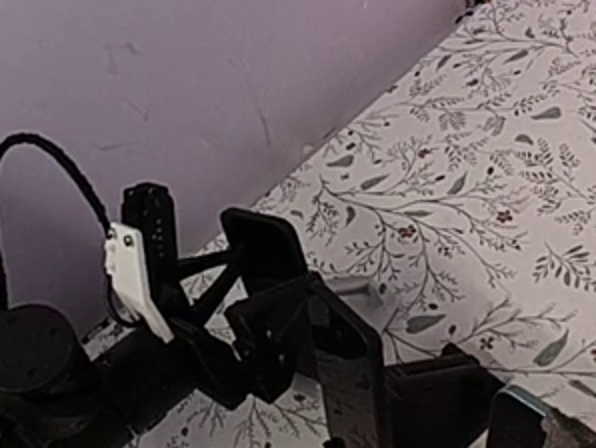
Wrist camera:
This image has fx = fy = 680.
**By what amount is the spot at pixel <463, 33> deeper than the spot at pixel <383, 331>?
[A] 139 mm
[B] 74 mm
[C] 493 mm
[D] 262 mm**
[D] 262 mm

**By what amount is the spot at pixel <389, 291> deeper than the spot at pixel <541, 435>?
[A] 162 mm
[B] 286 mm**
[B] 286 mm

**By what amount is the spot at pixel <133, 25> deeper than the spot at pixel <325, 295>?
[A] 295 mm
[B] 713 mm
[C] 1107 mm
[D] 459 mm**
[A] 295 mm

**From the camera's point of view, is the spot at pixel <527, 95> more than 1200 mm away?
[A] No
[B] Yes**
[A] No

**Quick check: how far is the spot at pixel <541, 435> from the spot at pixel <527, 95>?
[A] 460 mm
[B] 876 mm**
[A] 460 mm

